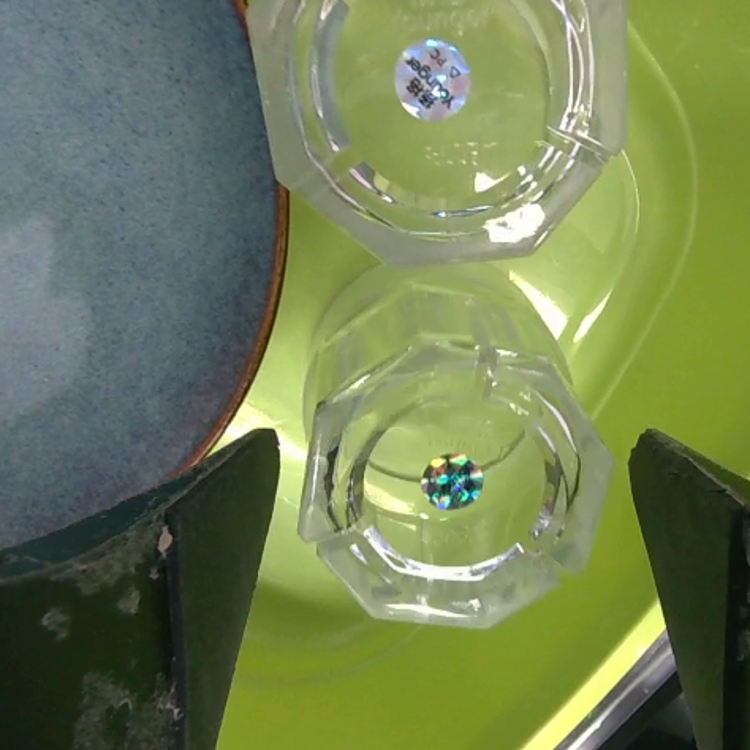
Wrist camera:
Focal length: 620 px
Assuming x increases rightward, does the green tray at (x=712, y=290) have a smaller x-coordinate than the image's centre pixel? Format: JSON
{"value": "no"}

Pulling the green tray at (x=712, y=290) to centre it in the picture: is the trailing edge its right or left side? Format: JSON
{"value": "right"}

